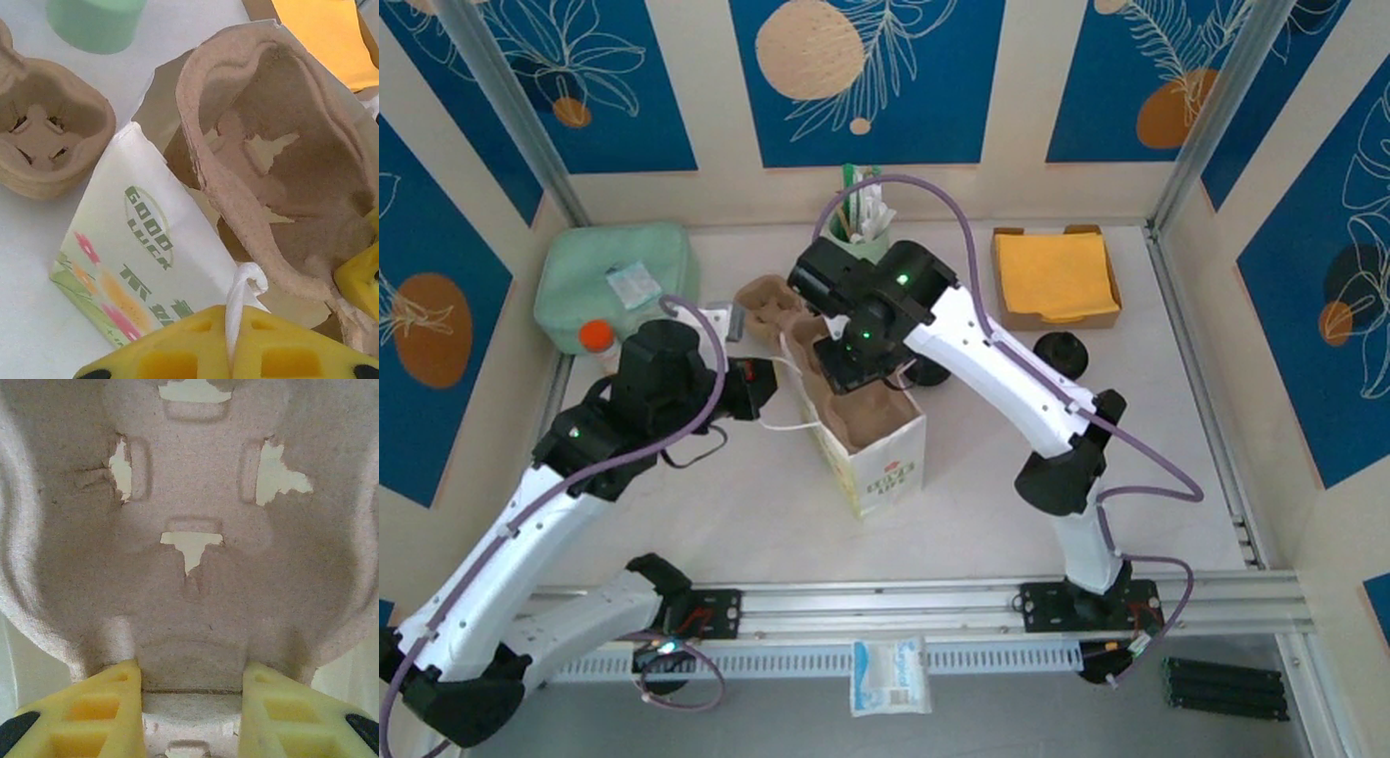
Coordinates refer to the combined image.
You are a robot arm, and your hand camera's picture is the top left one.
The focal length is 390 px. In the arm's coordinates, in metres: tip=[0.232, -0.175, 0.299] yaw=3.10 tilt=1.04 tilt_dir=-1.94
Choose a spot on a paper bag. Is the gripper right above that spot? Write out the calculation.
Paper bag: at (132, 244)
Where the gripper would land: (68, 374)
Gap right in the picture ≈ -0.009 m, after correcting for the viewing angle (in raw pixels, the point is right of the landing spot)
Gap up in the picture ≈ 0.045 m
Picture right, in the arm's axes = (cos(yaw), sin(yaw)) = (cos(3.10), sin(3.10)) = (-0.999, 0.042)
Picture up, in the arm's axes = (-sin(yaw), cos(yaw)) = (-0.042, -0.999)
Move = gap right × picture right + gap up × picture up = -0.009 × (-0.999, 0.042) + 0.045 × (-0.042, -0.999) = (0.007, -0.045) m
New position = tip + move = (0.232, -0.175) + (0.007, -0.045) = (0.239, -0.220) m
Length of the move = √(0.007² + (-0.045)²) = 0.046 m
Lined up (within 0.02 m)? 0.046 ≥ 0.02, so no
